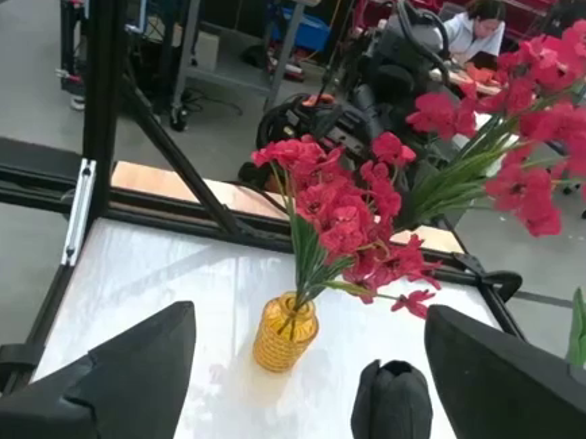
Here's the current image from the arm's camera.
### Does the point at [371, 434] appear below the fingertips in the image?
Yes

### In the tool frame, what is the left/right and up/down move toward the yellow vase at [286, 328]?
Right 0.6 centimeters, then down 22.6 centimeters

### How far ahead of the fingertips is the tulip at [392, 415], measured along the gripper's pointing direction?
4.6 centimeters

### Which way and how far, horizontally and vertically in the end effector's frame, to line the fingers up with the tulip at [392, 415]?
Right 3.9 centimeters, then down 7.3 centimeters

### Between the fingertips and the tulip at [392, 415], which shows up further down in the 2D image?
The tulip at [392, 415]

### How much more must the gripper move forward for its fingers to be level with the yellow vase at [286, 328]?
36.0 centimeters

